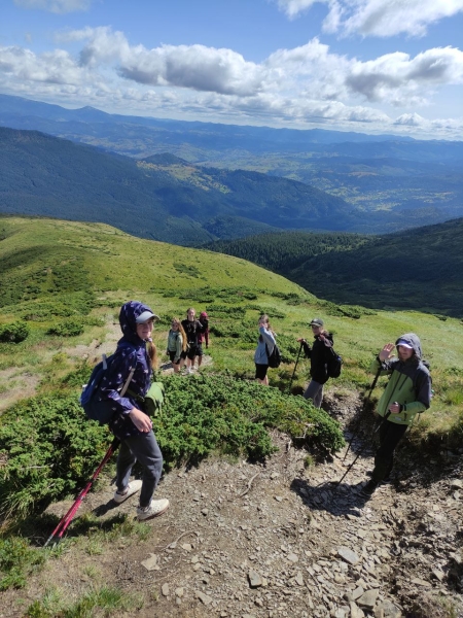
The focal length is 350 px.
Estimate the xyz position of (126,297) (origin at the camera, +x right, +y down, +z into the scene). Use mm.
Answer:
(-13204, -1481, 44406)

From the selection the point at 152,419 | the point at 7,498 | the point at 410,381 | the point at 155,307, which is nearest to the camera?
the point at 7,498

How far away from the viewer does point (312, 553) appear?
5.99 metres

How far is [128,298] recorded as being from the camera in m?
42.7

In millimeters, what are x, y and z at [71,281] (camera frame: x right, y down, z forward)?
(-30844, -5256, 68375)

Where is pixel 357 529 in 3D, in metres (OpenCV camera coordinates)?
(2.39, 4.18, 6.72)

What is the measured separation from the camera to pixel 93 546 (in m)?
5.54

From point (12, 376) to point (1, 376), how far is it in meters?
0.45

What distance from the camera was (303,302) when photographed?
40781 mm

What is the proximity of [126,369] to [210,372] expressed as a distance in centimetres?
924

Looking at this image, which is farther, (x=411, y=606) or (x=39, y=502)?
(x=39, y=502)

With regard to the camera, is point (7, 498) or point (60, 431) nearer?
point (7, 498)

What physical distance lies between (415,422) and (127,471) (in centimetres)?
725

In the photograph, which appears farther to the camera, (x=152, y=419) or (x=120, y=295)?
(x=120, y=295)

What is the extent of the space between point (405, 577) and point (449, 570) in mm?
640

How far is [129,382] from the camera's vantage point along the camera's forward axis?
5.60 meters

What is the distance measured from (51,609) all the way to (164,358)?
13814 mm

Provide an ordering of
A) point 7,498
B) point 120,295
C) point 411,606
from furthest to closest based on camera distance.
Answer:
point 120,295, point 7,498, point 411,606

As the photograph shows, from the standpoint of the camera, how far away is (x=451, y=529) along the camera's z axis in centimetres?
608

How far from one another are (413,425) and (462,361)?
19507 mm

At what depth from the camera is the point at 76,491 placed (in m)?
6.93

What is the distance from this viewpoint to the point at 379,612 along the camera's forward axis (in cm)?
500

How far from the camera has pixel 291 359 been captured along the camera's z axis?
17.0 meters
